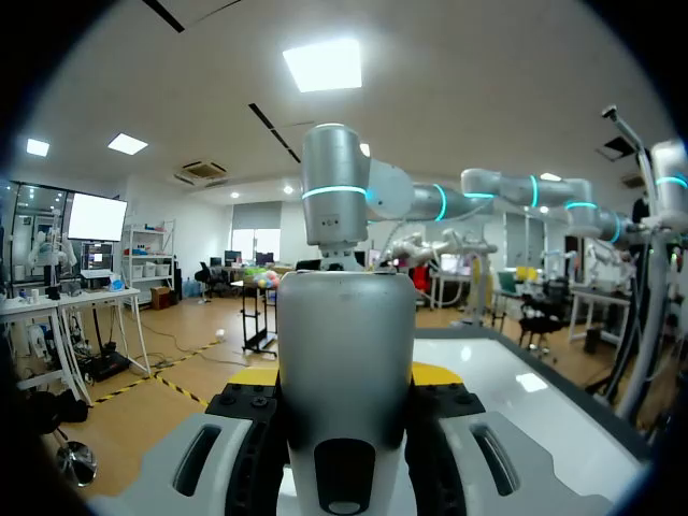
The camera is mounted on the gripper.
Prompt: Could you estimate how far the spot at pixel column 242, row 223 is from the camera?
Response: The spot at pixel column 242, row 223 has a depth from the camera of 5.26 m.

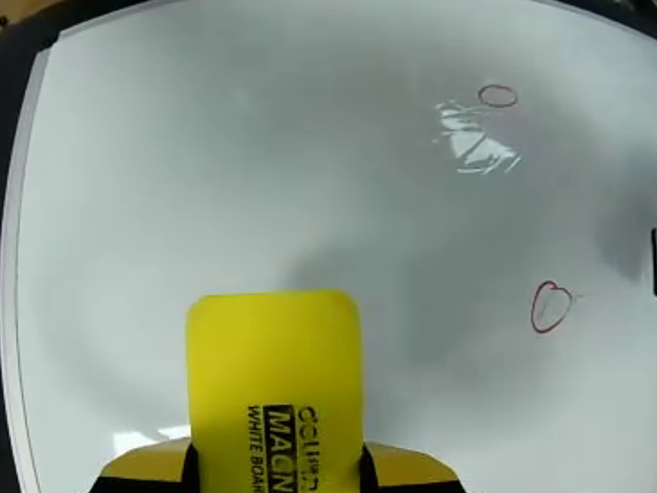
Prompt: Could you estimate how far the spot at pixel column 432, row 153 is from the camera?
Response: The spot at pixel column 432, row 153 has a depth from the camera of 0.23 m.

